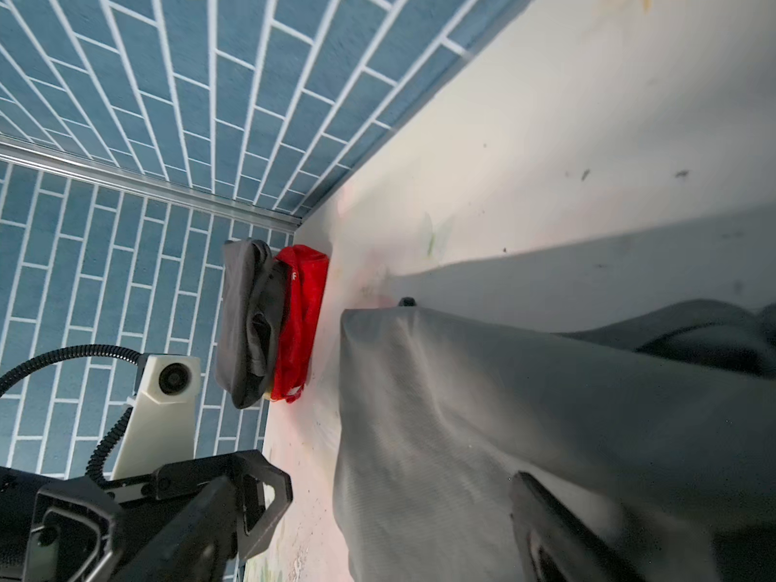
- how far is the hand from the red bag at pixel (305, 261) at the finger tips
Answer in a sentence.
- From the end effector fingertips to the red bag at pixel (305, 261) it is 376 mm.
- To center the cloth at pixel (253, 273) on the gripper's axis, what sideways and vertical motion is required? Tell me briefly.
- Move the gripper 138 mm left and 69 mm down.
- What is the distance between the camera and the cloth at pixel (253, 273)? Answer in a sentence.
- Judging by eye, the cloth at pixel (253, 273) is 418 mm from the camera.
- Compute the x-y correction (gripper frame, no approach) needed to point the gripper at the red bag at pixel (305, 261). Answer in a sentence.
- It's 77 mm left and 66 mm down in the gripper's frame.
